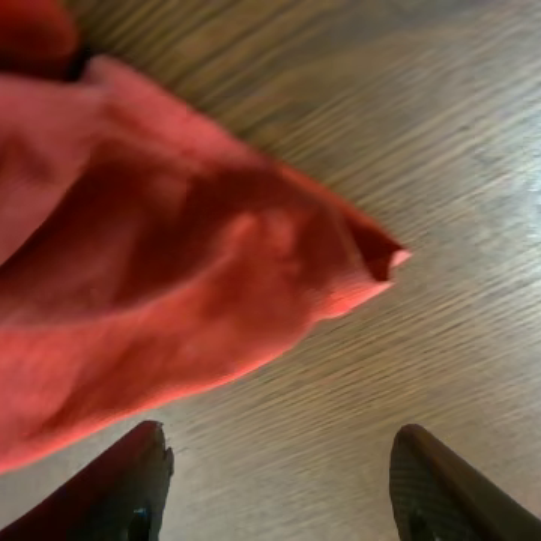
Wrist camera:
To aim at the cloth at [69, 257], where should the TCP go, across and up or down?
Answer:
45 mm to the left; 30 mm up
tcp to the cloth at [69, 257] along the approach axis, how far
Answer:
24 mm
